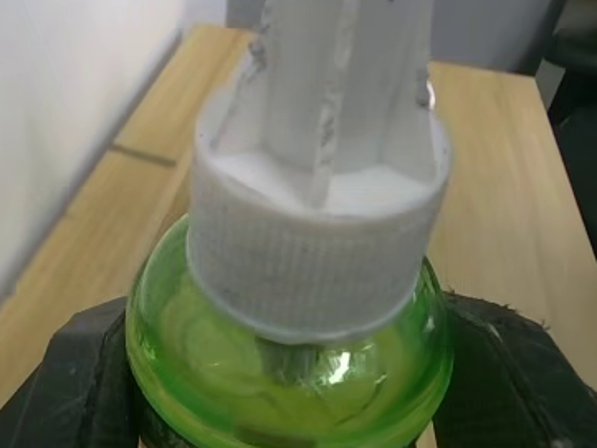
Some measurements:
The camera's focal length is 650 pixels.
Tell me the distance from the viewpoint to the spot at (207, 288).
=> The depth is 3 in.
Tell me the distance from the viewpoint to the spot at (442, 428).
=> The depth is 3 in.
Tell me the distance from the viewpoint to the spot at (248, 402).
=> The depth is 3 in.
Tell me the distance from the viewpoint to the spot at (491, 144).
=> The depth is 18 in.
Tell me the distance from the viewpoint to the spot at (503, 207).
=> The depth is 15 in.
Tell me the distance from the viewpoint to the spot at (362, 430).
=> The depth is 3 in.
